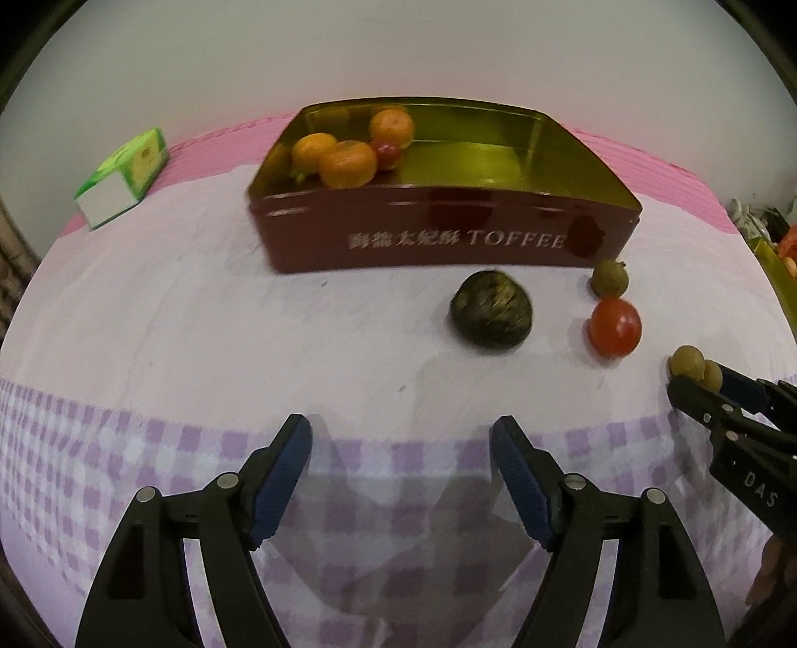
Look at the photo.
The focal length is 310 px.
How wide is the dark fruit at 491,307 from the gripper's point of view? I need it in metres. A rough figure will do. approximately 0.04 m
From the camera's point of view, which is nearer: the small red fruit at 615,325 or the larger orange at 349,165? the small red fruit
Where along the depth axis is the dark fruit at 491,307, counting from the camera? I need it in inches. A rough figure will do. approximately 5 in
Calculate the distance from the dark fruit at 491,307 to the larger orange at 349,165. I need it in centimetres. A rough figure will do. approximately 14 cm
